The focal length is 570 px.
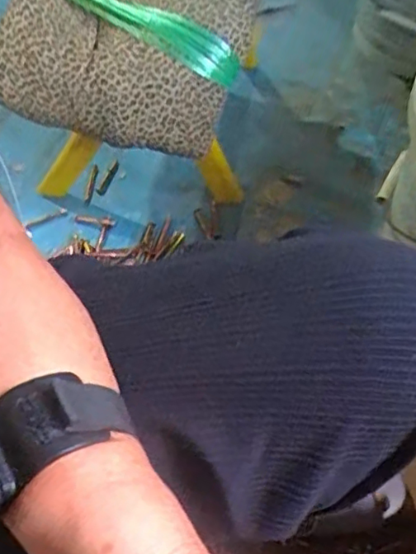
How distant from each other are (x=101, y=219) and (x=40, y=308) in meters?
0.63

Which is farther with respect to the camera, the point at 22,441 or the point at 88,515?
the point at 22,441

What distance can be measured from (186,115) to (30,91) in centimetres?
17.7

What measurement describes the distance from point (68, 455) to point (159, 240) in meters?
0.67

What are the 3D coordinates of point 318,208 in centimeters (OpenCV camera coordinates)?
(17.4, -10.5, 93.0)

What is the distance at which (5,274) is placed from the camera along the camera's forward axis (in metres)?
0.26

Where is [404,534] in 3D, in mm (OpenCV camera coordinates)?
(225, 295, 615)

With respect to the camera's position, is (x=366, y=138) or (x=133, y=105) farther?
(x=366, y=138)

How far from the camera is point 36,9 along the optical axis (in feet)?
2.25

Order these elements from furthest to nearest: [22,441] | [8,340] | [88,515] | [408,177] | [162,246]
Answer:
[162,246], [408,177], [8,340], [22,441], [88,515]

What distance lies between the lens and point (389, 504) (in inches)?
23.54

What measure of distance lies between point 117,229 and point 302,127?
322mm

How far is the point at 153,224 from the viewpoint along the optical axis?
2.849 feet

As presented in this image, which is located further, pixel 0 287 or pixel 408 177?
pixel 408 177

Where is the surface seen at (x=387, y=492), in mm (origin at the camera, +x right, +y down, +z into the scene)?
(198, 237, 598)

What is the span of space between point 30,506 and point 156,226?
2.249 feet

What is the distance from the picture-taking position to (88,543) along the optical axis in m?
0.19

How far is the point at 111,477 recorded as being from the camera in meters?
0.20

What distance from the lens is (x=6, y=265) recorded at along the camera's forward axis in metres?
0.26

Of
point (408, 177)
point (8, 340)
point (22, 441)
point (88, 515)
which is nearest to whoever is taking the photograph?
point (88, 515)

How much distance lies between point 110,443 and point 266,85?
839 mm

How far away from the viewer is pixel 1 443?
0.712 feet

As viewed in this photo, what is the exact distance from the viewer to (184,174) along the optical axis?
87.9 centimetres
